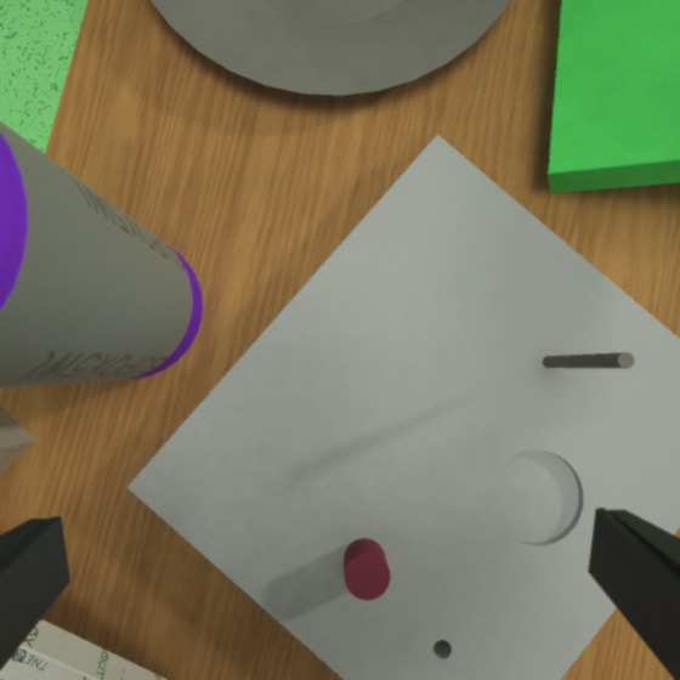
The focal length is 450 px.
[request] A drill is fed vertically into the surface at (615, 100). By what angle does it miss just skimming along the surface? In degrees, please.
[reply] 61 deg
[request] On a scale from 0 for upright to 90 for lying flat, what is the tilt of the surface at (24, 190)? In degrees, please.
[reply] 2 deg
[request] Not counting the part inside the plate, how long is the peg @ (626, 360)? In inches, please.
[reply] 1.9 inches
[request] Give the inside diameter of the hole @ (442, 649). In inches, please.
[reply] 0.3 inches
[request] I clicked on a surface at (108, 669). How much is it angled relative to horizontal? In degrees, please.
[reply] 90 deg
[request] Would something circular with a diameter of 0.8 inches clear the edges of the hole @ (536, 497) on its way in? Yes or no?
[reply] yes
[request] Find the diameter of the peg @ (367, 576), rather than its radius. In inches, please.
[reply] 0.7 inches
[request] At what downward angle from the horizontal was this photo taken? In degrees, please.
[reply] 86 deg
